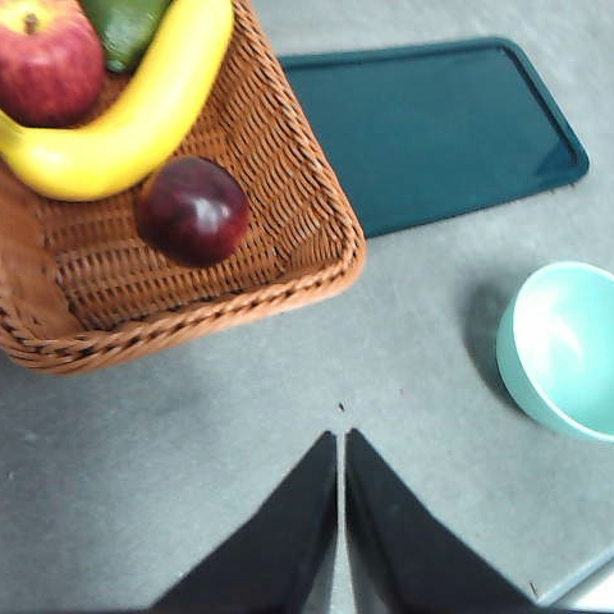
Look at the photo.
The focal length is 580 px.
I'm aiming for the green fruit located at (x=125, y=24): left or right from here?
Confirmed: left.
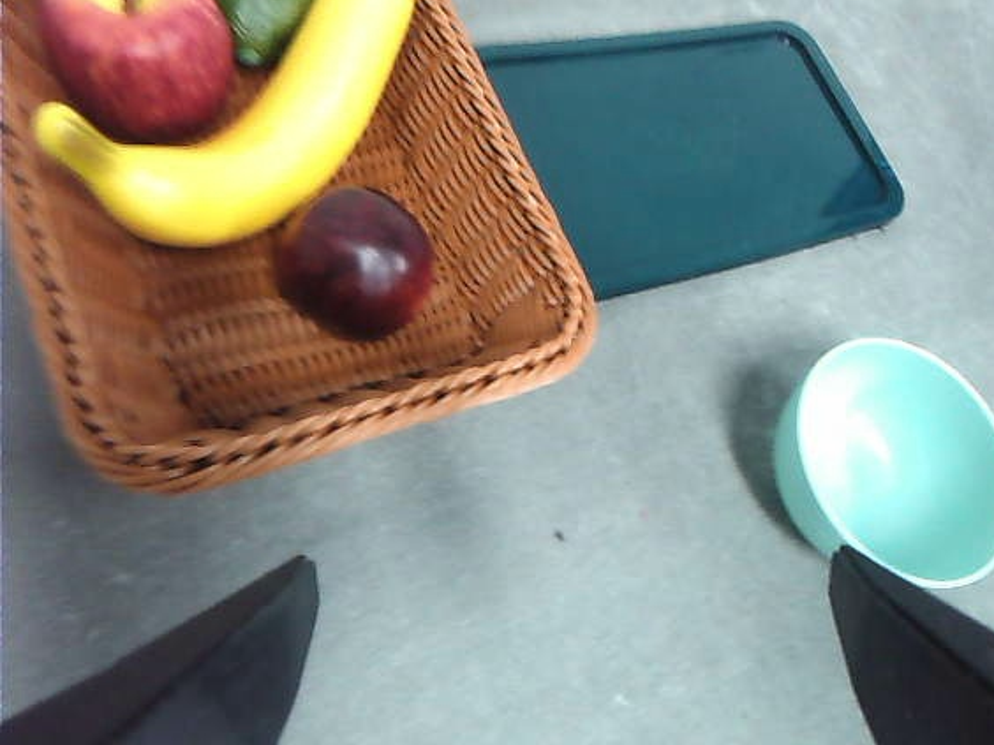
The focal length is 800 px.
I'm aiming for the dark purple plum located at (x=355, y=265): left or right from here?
Confirmed: left.
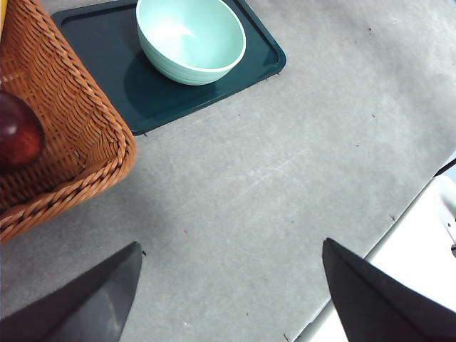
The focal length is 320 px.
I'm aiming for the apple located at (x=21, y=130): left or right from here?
Confirmed: left.
